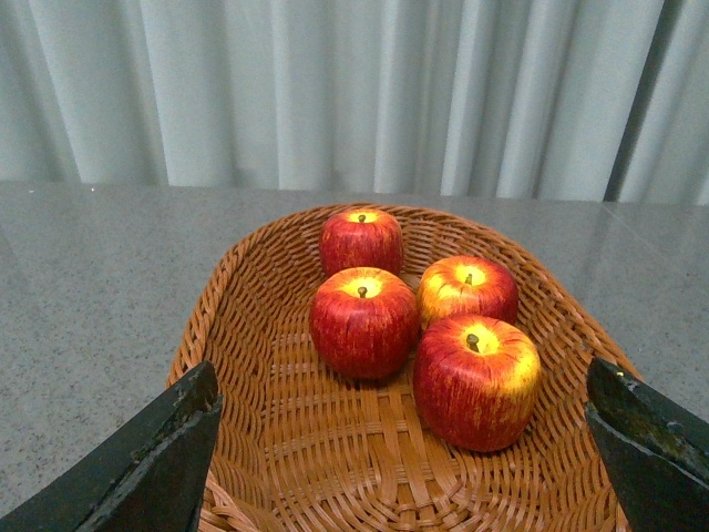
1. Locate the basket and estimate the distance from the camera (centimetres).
[256, 288], 34 centimeters
